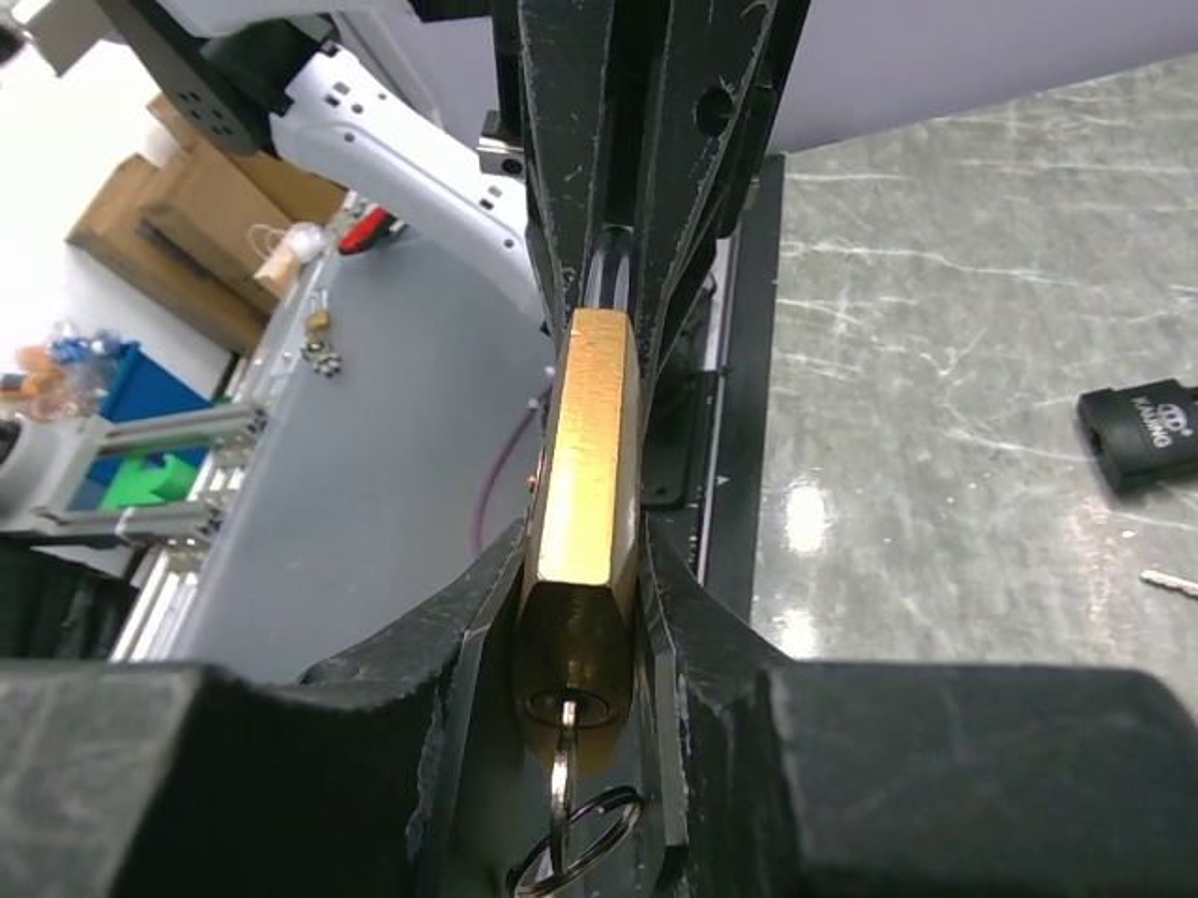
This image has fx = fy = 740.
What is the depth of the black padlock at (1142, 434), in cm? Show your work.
True size ~ 5.4 cm
Edges: (1136, 388), (1150, 483)
Size in the image = sqrt((1150 - 1136)**2 + (483 - 388)**2) = 96 px
Distance = focal length * true size / size in the image = 740 * 5.4 / 96 = 41.6 cm
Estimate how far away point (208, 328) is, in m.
2.325
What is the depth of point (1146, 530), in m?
0.388
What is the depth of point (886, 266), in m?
0.551
